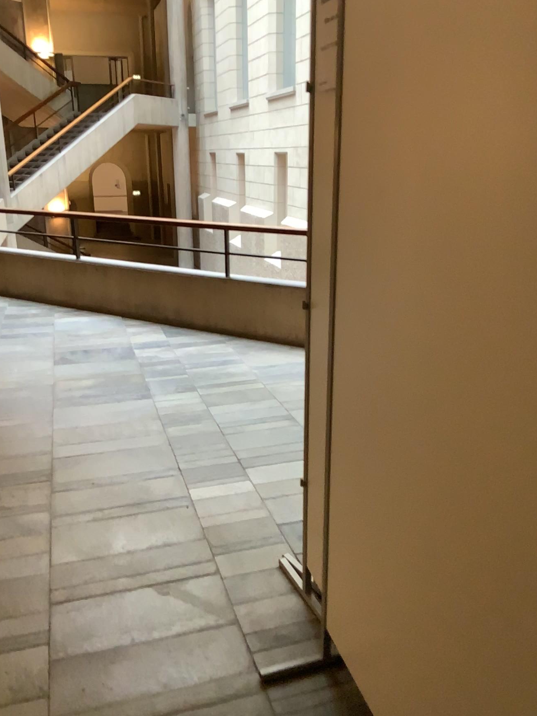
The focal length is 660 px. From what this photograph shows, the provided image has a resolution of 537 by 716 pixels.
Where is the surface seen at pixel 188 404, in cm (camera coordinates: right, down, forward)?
(-49, 29, 406)

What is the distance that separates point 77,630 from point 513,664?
155 cm

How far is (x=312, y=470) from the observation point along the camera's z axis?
2.02 metres

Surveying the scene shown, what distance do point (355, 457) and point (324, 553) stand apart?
44 centimetres

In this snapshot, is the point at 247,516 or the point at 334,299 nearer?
the point at 334,299

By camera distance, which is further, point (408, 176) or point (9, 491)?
point (9, 491)

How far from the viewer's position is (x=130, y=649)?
205 cm

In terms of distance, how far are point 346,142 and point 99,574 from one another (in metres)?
1.77

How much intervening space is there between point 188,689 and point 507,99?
5.70 ft

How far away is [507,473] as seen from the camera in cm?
101

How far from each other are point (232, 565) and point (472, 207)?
1.81 meters

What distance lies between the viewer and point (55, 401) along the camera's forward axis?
411 cm

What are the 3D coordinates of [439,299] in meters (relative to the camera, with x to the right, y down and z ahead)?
(0.30, -0.10, 1.16)

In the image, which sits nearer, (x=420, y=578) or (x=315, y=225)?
(x=420, y=578)

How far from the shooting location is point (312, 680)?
75.5 inches

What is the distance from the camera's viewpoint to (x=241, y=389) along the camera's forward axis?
431 centimetres

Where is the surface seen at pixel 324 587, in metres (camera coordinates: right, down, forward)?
(0.17, 0.68, 1.93)

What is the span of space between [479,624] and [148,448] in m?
2.55

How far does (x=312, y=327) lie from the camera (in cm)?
195

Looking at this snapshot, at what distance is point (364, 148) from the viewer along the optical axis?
4.63ft

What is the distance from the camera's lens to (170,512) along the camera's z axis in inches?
111

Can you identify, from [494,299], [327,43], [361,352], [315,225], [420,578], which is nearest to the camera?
[494,299]

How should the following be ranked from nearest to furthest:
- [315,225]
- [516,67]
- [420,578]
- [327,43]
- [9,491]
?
1. [516,67]
2. [420,578]
3. [327,43]
4. [315,225]
5. [9,491]
